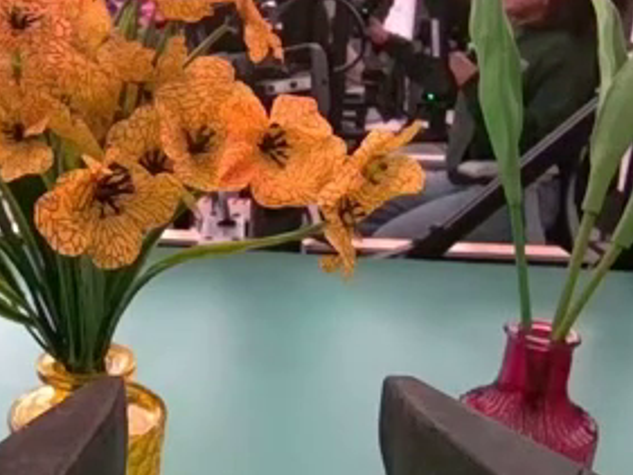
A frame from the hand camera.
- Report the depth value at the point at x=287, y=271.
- 0.774 metres
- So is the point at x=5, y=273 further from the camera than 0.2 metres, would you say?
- yes
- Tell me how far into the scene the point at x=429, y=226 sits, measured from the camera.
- 0.856 metres
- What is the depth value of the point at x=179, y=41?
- 0.219 metres
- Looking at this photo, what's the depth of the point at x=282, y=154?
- 0.208 metres
